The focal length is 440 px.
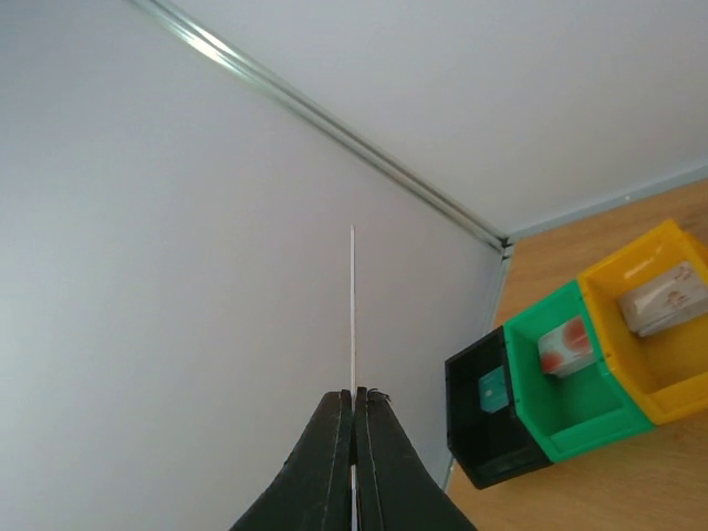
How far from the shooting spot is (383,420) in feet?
0.251

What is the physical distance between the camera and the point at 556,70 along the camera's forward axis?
0.520 m

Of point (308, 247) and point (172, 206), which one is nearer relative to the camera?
point (172, 206)

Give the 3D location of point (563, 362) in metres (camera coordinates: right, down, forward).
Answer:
(0.270, 0.127, 0.549)

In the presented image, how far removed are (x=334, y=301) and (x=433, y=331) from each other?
20.0cm

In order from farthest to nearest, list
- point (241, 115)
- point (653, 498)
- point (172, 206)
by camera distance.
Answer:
1. point (241, 115)
2. point (172, 206)
3. point (653, 498)

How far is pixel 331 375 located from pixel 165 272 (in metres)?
0.291

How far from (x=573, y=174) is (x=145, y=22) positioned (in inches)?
27.48

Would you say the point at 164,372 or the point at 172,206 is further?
the point at 172,206

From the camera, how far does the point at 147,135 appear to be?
63.2 centimetres

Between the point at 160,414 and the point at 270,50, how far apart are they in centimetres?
55.6

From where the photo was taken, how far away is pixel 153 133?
2.084ft

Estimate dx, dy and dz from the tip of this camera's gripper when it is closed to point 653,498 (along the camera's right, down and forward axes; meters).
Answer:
(0.291, 0.194, 0.321)

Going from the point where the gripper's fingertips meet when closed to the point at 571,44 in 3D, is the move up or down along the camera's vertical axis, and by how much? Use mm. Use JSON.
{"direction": "up", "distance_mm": 279}

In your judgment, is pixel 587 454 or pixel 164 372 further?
pixel 164 372

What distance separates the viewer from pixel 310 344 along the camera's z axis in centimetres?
67.8

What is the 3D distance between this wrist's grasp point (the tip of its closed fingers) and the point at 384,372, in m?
0.652

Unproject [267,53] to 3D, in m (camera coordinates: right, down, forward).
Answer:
(-0.133, -0.332, 0.689)

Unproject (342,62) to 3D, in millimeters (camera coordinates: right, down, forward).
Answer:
(-13, -296, 643)

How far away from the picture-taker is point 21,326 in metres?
0.514

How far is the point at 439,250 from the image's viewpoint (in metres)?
0.832

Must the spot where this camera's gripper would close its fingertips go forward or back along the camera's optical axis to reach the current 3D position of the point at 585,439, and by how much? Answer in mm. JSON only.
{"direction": "forward", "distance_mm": 370}

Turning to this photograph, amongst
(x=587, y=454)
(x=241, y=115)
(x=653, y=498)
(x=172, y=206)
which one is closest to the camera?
(x=653, y=498)

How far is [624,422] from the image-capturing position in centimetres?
43.7

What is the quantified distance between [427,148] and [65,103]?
54.2cm

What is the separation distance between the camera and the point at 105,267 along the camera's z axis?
570mm

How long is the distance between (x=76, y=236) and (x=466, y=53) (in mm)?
553
